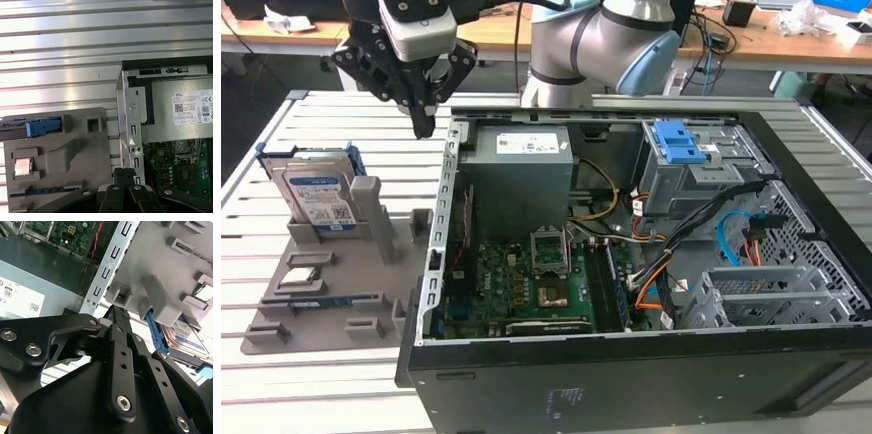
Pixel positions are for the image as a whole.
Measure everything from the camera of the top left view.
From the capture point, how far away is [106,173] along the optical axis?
14.40 inches

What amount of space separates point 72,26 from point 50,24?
48 millimetres

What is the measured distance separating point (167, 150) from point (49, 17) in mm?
383

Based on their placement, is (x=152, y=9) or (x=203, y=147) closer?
(x=203, y=147)

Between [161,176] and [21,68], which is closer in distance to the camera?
[161,176]

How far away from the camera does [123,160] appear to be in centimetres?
31.8

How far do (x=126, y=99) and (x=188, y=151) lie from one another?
0.743ft

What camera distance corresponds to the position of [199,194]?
0.350 metres

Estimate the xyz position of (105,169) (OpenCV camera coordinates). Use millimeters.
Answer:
(-3, 131, 367)

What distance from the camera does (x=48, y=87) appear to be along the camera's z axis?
38.4cm

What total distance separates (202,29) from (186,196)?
0.403 m

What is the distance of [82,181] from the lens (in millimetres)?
361

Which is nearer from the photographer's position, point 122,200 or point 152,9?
point 122,200

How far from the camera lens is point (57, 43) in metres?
0.389

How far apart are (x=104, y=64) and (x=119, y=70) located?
3.6 centimetres

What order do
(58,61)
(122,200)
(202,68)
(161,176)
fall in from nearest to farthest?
(122,200)
(202,68)
(161,176)
(58,61)

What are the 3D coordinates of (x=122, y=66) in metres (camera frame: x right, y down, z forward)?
(0.019, -0.047, 0.207)

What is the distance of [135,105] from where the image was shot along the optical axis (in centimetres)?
20.7

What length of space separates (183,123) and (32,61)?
0.331 metres

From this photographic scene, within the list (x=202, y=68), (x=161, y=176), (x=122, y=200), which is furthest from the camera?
(x=161, y=176)

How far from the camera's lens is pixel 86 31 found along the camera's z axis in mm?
390

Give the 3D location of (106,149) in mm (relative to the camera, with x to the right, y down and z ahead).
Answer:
(0, 89, 369)

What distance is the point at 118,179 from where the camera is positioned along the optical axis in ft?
0.444
